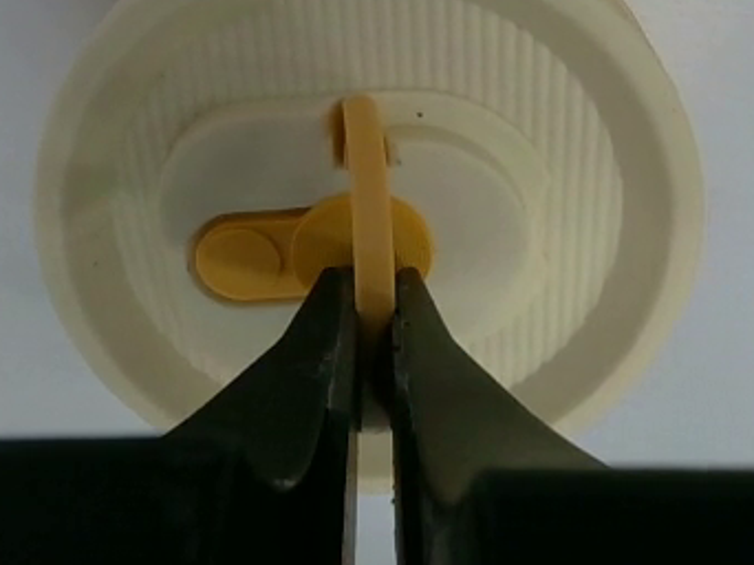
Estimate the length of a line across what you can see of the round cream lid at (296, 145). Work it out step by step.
Actual size ≈ 11.0 cm
Edges: (41, 141), (698, 152)
Size in the image = √((698 − 41)² + (152 − 141)²) = 657 px
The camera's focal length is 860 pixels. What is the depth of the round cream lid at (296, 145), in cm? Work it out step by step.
Distance = focal length × actual size / size in the image = 860 × 11.0 / 657 = 14.4 cm
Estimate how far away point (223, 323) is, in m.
0.162
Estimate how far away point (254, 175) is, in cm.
14.6
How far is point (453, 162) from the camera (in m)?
0.140
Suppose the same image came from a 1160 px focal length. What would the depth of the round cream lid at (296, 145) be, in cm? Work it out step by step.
Distance = focal length × actual size / size in the image = 1160 × 11.0 / 657 = 19.4 cm
